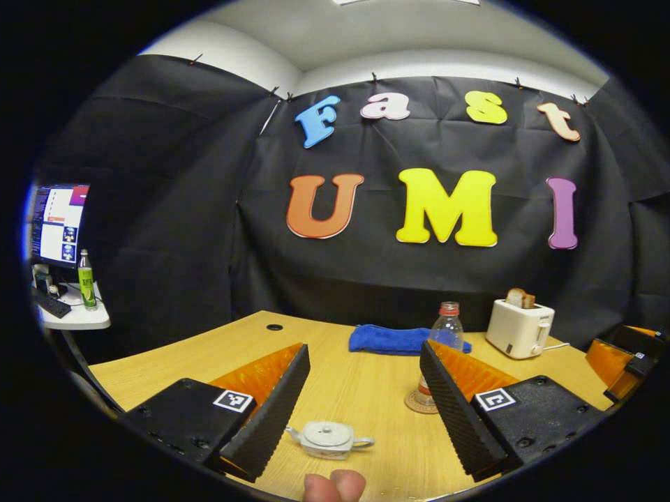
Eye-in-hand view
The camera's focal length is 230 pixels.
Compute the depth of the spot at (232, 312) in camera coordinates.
approximately 36 in
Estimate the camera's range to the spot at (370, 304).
approximately 28 in
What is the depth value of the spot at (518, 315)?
approximately 15 in
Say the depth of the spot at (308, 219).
approximately 32 in
